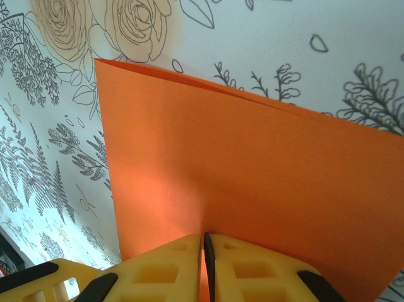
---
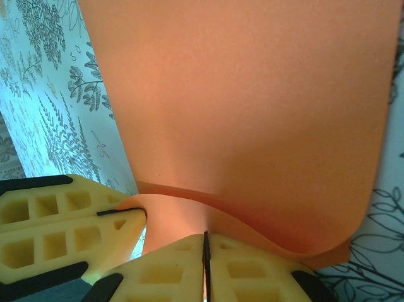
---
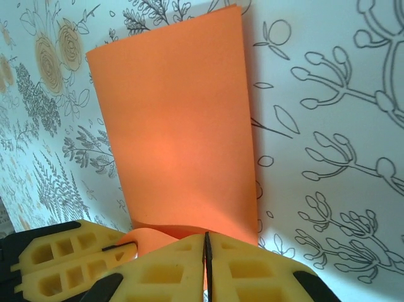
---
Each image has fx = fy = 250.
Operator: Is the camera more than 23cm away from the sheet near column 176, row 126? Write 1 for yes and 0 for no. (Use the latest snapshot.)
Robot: 0
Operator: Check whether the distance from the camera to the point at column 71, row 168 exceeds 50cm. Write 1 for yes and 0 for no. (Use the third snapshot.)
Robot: 0
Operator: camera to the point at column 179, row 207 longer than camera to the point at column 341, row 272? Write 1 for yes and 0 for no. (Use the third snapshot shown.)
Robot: 1
